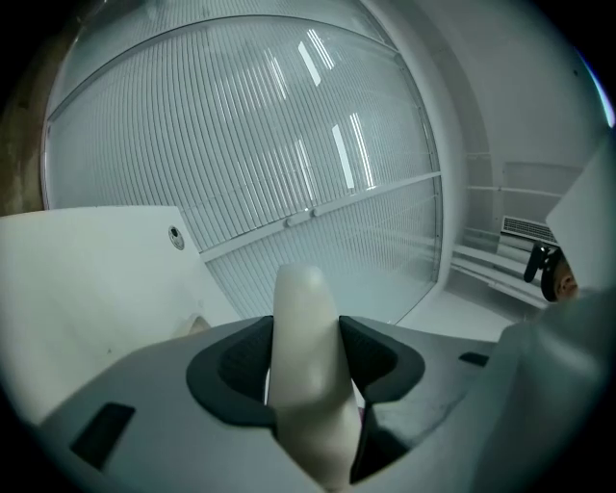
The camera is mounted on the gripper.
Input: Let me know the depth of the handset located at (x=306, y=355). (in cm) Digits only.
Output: 7.0
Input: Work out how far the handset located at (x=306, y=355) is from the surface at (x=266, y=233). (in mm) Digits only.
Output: 445
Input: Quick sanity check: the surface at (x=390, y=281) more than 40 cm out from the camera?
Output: Yep.
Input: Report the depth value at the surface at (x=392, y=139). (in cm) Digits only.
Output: 64.7
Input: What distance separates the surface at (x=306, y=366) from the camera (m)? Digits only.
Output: 0.066
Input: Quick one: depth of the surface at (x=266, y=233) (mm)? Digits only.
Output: 477
